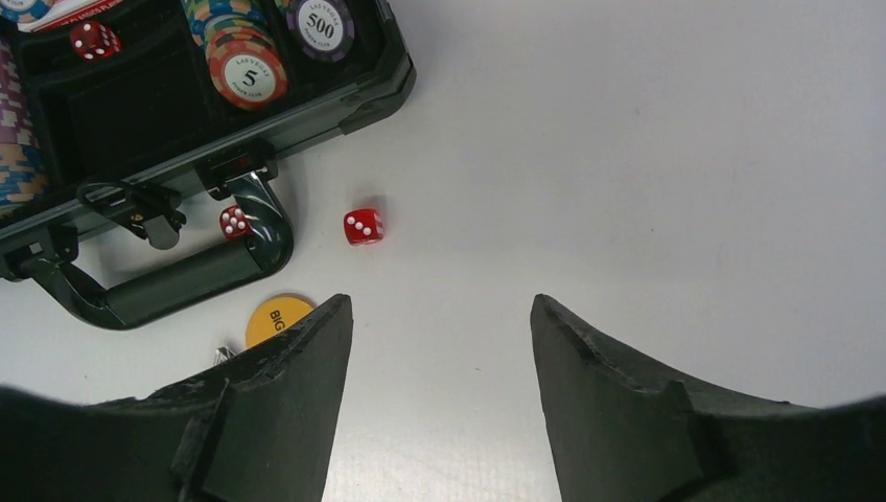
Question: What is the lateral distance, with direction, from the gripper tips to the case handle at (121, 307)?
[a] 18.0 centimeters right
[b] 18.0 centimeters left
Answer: [b]

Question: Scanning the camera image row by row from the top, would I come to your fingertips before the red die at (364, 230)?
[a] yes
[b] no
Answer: [b]

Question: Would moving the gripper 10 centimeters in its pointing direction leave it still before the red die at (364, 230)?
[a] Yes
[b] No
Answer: [b]

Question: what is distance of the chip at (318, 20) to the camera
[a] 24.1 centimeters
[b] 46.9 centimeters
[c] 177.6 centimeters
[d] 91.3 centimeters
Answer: [a]

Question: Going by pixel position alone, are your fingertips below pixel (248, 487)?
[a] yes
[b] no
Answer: [b]

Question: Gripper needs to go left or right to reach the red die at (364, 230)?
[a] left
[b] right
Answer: [a]

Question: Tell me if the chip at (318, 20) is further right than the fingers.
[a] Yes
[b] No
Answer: [b]

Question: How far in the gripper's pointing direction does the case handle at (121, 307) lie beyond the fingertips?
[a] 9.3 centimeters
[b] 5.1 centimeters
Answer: [b]

